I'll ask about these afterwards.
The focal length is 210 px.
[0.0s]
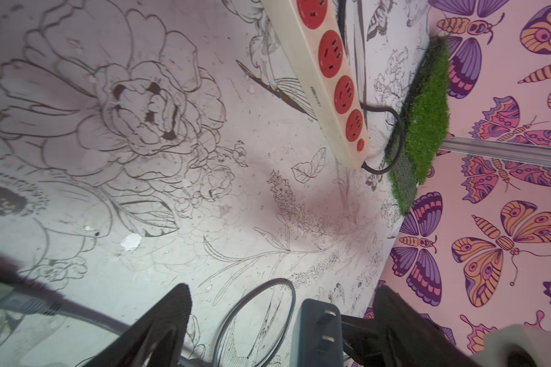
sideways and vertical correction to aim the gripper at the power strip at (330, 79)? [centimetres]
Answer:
Right: 4.6 centimetres, up: 7.9 centimetres.
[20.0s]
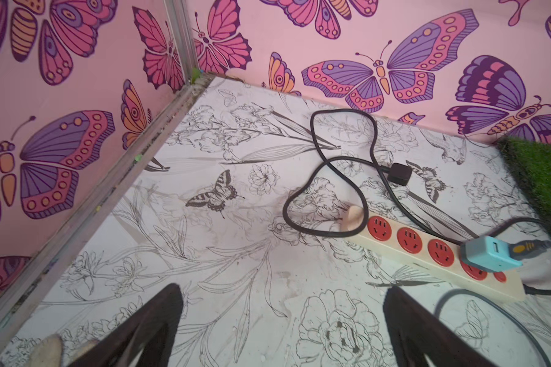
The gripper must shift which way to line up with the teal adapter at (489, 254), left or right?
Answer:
Right.
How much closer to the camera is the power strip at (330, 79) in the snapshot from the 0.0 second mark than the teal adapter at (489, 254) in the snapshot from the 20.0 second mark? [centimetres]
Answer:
4.9 centimetres.
